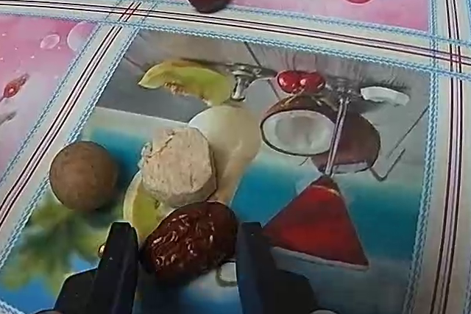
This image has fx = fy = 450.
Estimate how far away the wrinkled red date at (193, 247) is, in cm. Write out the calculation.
True size: about 2.0 cm
Edge pixels: (175, 208), (205, 273)
Apparent size = sqrt((205 - 175)^2 + (273 - 208)^2) = 72 px
Depth = focal length * true size / apparent size = 450 * 2.0 / 72 = 12.5 cm
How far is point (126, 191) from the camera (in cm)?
14.7
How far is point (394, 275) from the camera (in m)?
0.113
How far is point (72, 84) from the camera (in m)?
0.183
